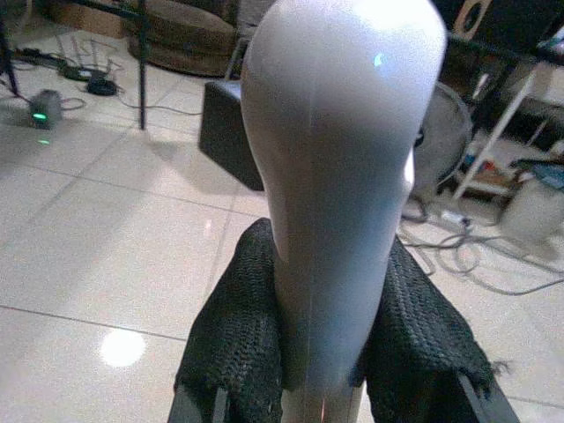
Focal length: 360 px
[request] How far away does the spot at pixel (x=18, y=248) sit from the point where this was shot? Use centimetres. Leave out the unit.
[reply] 87.6
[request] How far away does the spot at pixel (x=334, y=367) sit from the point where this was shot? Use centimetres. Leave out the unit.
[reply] 6.6
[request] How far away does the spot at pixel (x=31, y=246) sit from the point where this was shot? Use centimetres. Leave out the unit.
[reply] 88.8
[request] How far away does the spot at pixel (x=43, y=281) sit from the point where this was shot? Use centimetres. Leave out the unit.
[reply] 82.7
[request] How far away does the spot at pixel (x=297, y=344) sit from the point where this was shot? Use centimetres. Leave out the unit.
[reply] 6.5
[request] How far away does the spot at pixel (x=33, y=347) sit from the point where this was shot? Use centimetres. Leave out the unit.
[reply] 71.6
